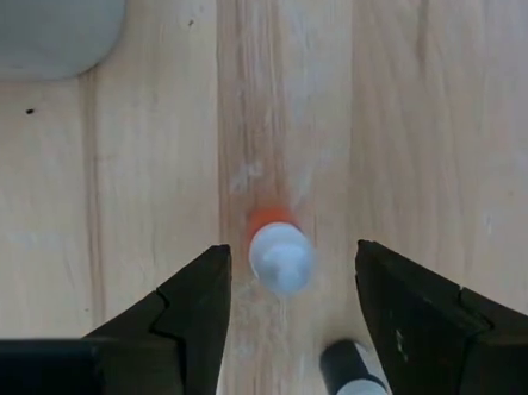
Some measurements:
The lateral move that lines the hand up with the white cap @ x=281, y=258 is 0.3 cm left.
